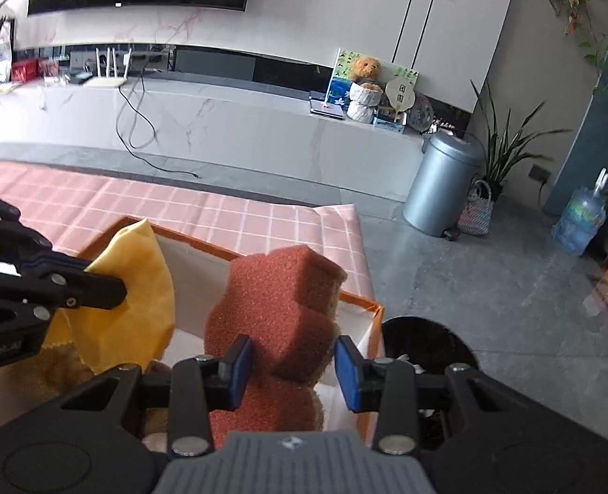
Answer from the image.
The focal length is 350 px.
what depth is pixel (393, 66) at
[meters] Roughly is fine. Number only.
1.5
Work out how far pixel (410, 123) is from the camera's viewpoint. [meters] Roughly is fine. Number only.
1.5
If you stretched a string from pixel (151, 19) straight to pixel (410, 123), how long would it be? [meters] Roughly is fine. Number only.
1.3
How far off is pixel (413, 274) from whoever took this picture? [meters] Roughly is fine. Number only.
1.2
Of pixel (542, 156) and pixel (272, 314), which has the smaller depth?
pixel (272, 314)
